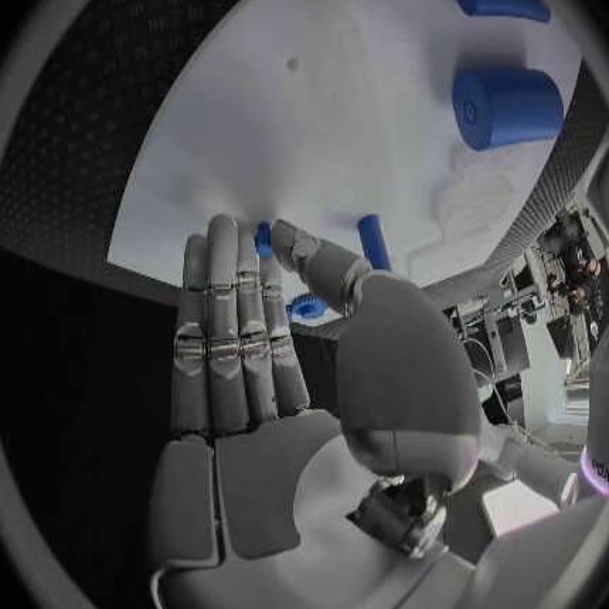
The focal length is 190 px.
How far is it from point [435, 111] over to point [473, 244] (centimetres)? 21.1
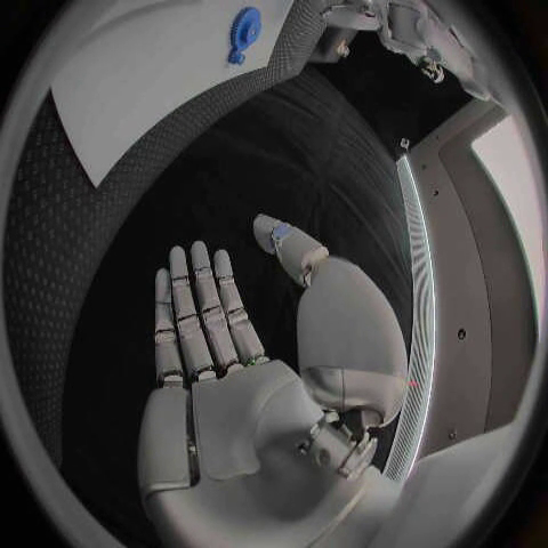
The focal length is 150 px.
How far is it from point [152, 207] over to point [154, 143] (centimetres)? 7.8
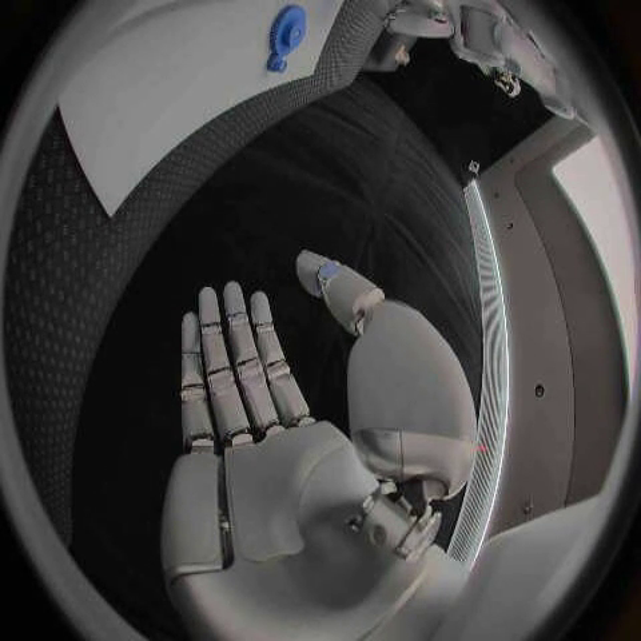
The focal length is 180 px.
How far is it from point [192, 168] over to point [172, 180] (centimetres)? 3.3
